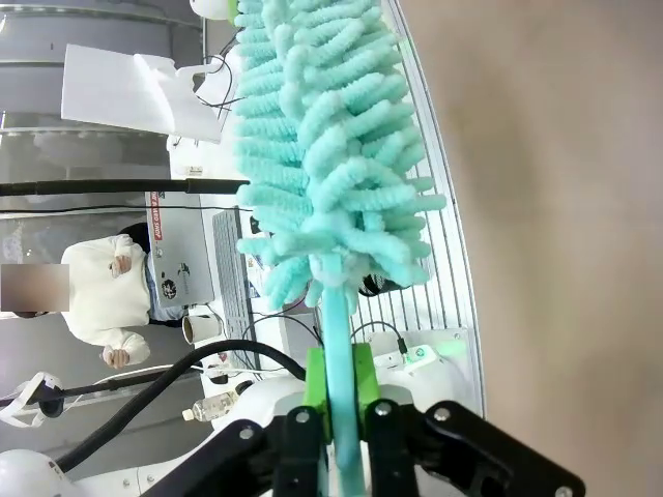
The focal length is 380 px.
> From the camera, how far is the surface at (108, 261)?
Roughly 156.4 centimetres.
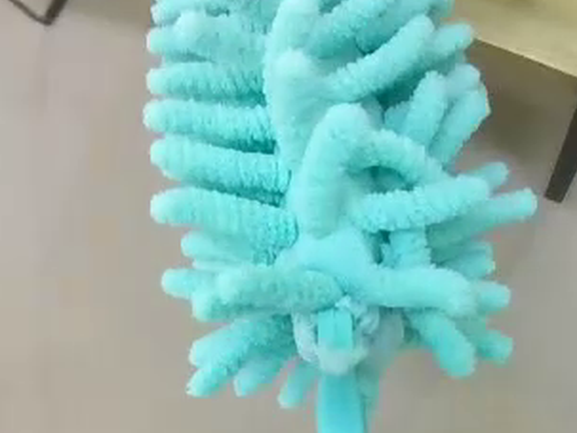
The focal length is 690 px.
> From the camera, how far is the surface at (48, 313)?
Roughly 44.1 centimetres.
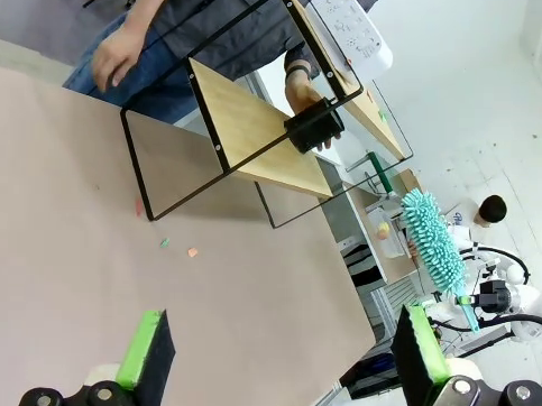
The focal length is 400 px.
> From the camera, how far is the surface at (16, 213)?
Roughly 41.7 centimetres.
